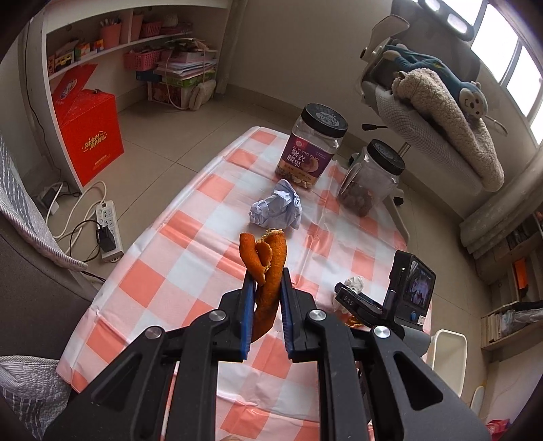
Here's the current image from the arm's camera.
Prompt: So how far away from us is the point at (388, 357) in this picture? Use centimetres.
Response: 5.0 centimeters.

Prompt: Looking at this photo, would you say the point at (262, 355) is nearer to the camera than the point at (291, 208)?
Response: Yes.

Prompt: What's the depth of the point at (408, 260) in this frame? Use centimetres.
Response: 19.8 centimeters.

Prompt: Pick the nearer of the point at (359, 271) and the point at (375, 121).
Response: The point at (359, 271).

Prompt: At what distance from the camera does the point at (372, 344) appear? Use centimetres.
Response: 6.0 centimeters.

